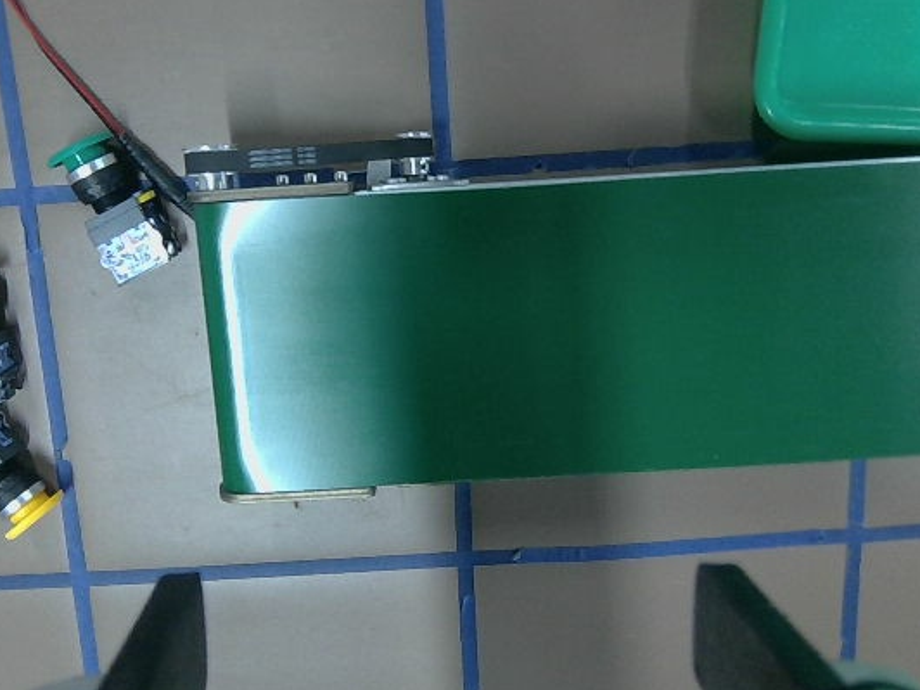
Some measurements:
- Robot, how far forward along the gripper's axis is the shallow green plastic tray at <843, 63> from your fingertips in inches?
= 11.8
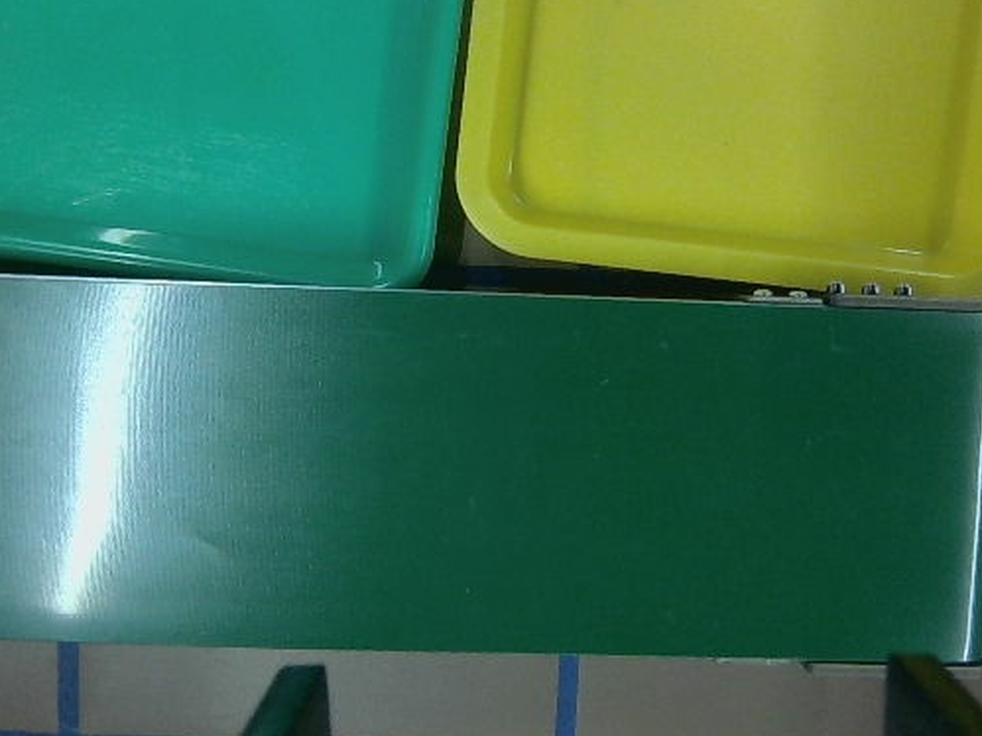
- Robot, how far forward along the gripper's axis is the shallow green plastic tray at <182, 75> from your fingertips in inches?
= 11.2
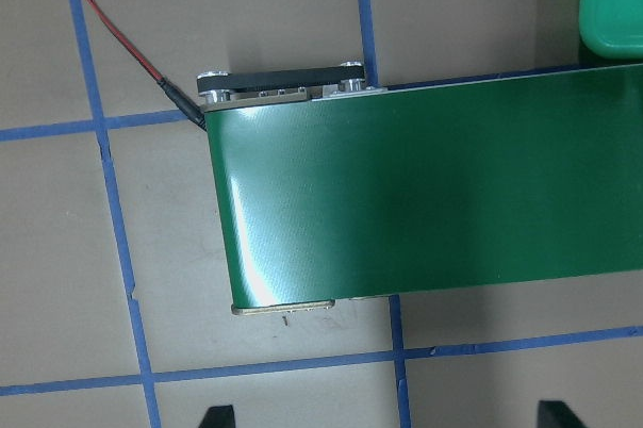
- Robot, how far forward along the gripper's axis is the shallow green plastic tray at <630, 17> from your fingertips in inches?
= 10.6
